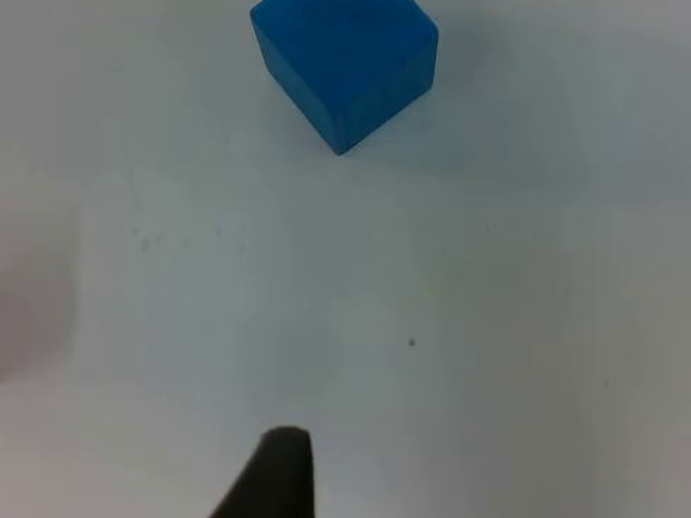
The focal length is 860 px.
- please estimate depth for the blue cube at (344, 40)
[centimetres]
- 30.6 cm
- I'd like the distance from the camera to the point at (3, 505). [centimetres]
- 32.6 cm
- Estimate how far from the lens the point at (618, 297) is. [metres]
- 0.333 m
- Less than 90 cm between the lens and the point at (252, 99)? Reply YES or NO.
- YES
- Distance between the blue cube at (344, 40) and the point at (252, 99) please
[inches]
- 2.6 in
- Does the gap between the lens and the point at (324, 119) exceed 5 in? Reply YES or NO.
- YES
